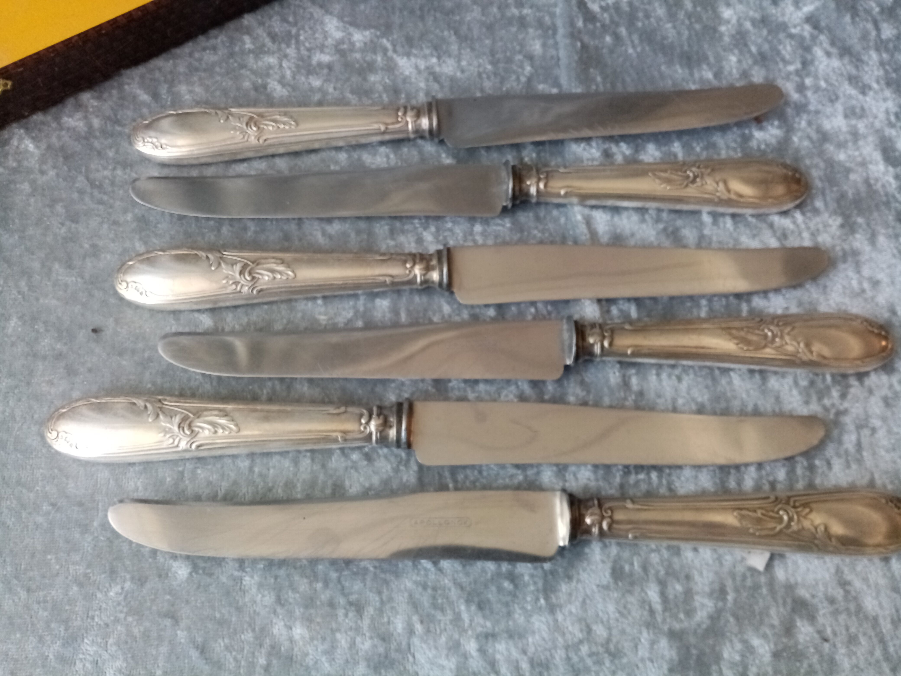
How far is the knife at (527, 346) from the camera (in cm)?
22.3
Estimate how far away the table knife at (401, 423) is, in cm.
21.2
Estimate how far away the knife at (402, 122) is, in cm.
25.2
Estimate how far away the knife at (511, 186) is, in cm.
24.3
